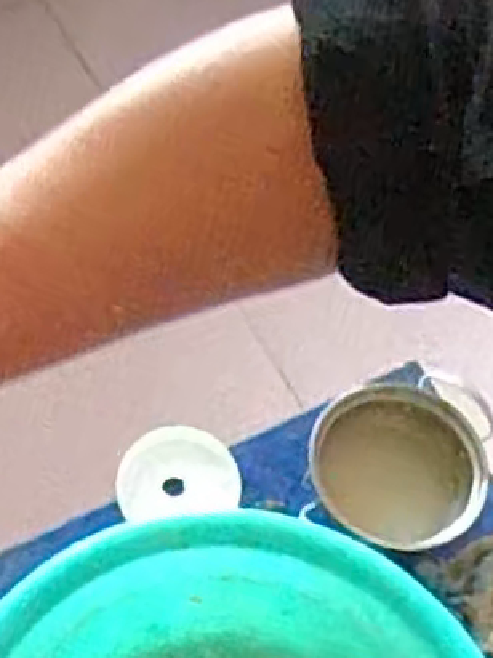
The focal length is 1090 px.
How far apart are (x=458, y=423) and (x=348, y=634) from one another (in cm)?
21.5

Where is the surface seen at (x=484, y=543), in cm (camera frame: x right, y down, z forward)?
(21.9, 19.8, 101.0)

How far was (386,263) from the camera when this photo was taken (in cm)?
34.4

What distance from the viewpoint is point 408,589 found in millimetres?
833

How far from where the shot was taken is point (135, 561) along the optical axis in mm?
833

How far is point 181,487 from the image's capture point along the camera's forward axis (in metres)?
1.019

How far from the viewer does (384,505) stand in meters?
1.007

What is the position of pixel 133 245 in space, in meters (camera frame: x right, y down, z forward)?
(-0.033, -0.024, 0.314)

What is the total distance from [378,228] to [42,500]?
110.7 centimetres

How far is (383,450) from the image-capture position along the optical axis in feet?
3.312

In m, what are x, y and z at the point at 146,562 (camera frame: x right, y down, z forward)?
(-0.077, 0.180, 0.837)

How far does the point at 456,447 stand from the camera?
1007mm

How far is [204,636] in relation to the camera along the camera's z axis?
3.072ft

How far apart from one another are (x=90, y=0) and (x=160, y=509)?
133.0 cm

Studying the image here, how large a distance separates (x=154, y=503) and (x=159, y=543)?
0.588ft

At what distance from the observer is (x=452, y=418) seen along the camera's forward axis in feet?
3.196
